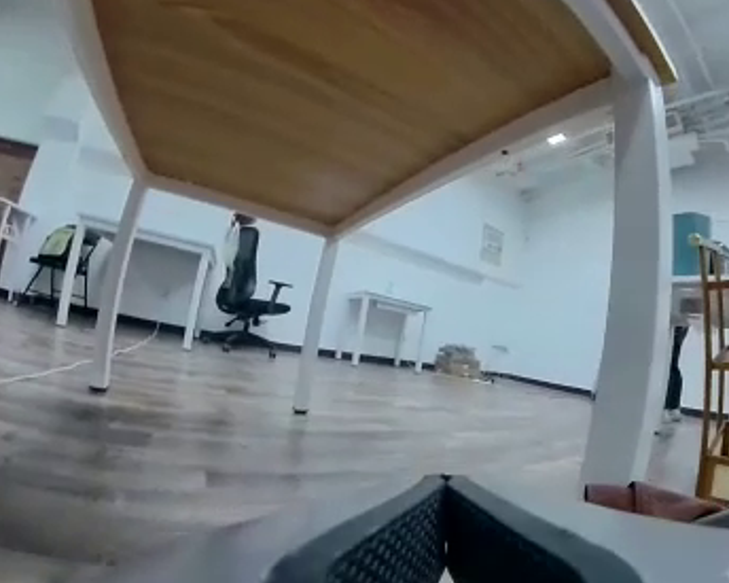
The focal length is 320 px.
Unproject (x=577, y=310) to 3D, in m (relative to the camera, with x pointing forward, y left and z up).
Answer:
(3.510, -2.713, -0.209)

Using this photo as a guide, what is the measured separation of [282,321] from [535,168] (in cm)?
377.1

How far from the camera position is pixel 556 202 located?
4.192m

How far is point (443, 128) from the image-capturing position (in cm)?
54.4

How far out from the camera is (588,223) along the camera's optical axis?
3628 millimetres

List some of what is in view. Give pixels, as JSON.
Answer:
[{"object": "table", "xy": [318, 20]}]

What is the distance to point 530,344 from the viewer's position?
405.1cm

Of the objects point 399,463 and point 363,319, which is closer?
point 399,463

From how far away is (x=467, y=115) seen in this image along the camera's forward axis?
494 mm

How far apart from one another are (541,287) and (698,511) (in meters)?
4.620

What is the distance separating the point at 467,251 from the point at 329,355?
7.551 ft

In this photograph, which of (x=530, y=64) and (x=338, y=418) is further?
(x=338, y=418)

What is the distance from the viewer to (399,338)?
12.672ft

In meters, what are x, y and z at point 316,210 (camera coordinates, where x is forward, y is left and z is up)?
(1.122, 0.168, 0.278)

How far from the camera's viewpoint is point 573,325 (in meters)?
3.512

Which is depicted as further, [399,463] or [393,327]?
[393,327]

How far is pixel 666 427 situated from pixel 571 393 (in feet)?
6.030

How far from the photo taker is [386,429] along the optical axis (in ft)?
3.562
